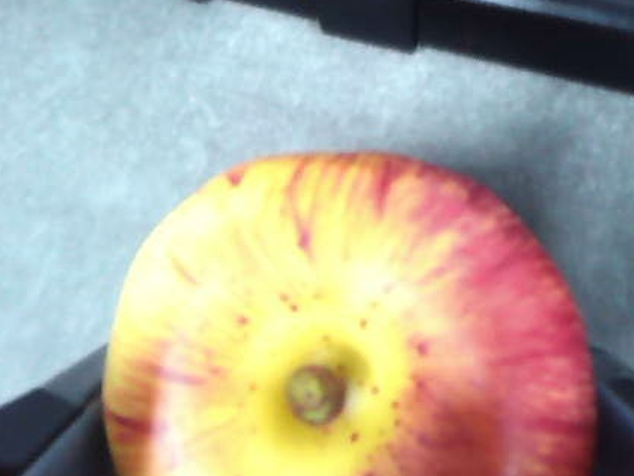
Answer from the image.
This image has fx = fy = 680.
The estimated depth of the apple @ (348, 363) from the camera is 0.080 m.
From where the picture was taken, point (332, 95) is about 0.161 m away.
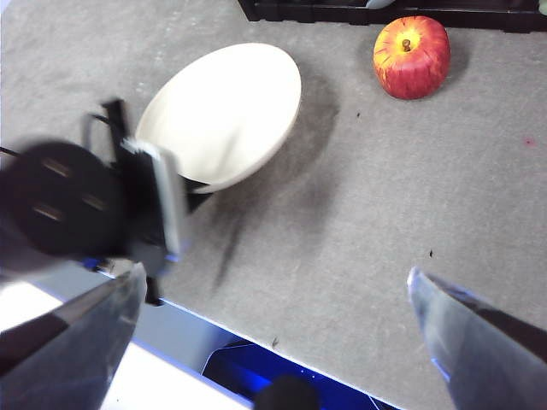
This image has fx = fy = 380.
The estimated depth of the apple @ (410, 57) from the camera is 0.345 m.
From where the picture was taken, point (404, 118) is about 0.393 m away.
